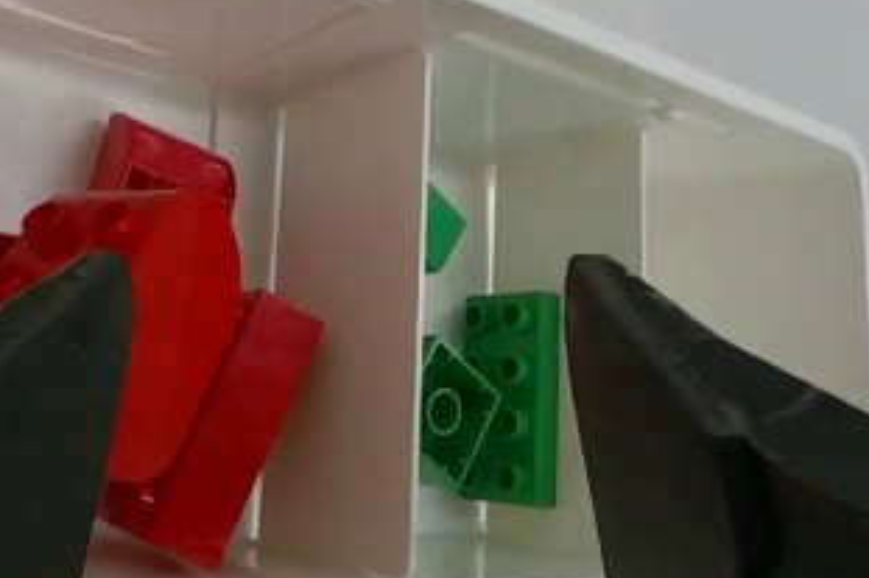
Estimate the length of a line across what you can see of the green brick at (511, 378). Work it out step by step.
True size ≈ 6.1 cm
Opposite edges: (507, 500), (514, 293)
Size in pixels = √((514 - 507)² + (500 - 293)²) = 207 px
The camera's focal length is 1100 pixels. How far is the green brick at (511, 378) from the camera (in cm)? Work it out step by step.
Depth = focal length × true size / size in pixels = 1100 × 6.1 / 207 = 32.4 cm
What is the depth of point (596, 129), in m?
0.33
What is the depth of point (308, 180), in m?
0.30
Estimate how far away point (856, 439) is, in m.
0.08
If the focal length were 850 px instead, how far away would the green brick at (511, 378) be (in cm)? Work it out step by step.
Depth = focal length × true size / size in pixels = 850 × 6.1 / 207 = 25.0 cm
